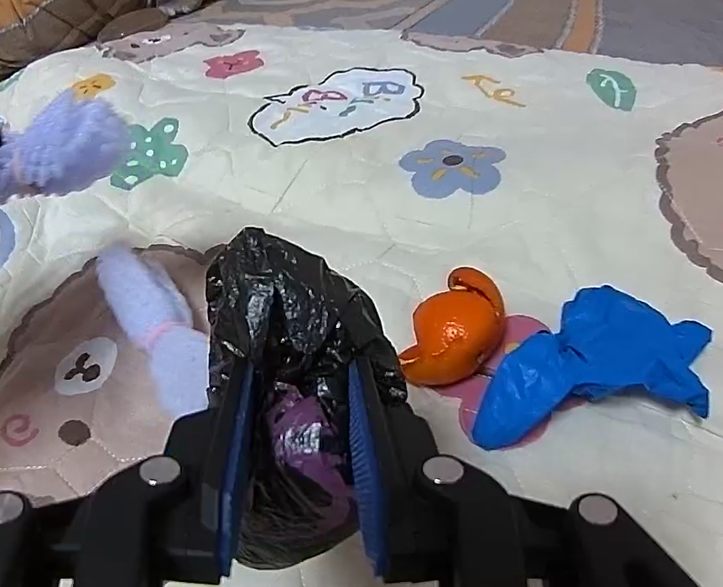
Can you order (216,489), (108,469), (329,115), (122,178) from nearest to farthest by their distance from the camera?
(216,489) < (108,469) < (122,178) < (329,115)

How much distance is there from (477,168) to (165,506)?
12.69 inches

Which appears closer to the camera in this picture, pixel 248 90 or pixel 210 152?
pixel 210 152

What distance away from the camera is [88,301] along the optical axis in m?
0.30

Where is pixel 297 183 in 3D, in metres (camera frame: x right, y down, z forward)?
(-0.048, -0.084, 0.383)

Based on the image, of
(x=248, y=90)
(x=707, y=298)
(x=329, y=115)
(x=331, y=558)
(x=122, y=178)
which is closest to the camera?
(x=331, y=558)

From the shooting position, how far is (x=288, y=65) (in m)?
0.56

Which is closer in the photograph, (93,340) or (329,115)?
(93,340)

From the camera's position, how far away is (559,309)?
27.7 cm

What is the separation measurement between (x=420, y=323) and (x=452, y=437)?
59 mm

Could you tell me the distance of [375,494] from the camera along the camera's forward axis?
0.08 m

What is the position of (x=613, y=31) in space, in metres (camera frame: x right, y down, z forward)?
(0.462, -0.443, 0.748)

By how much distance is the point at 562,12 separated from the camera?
2.740 ft

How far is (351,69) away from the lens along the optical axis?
1.779 feet

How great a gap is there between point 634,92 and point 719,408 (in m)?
0.36

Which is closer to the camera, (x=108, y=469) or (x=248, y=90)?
(x=108, y=469)

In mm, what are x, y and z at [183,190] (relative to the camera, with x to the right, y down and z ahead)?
(-145, -83, 396)

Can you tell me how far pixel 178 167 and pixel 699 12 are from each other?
112.9 centimetres

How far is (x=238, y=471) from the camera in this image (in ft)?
0.27

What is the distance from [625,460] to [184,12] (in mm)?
1271

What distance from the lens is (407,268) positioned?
0.31m

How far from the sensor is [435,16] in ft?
2.74

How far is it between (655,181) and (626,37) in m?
0.60
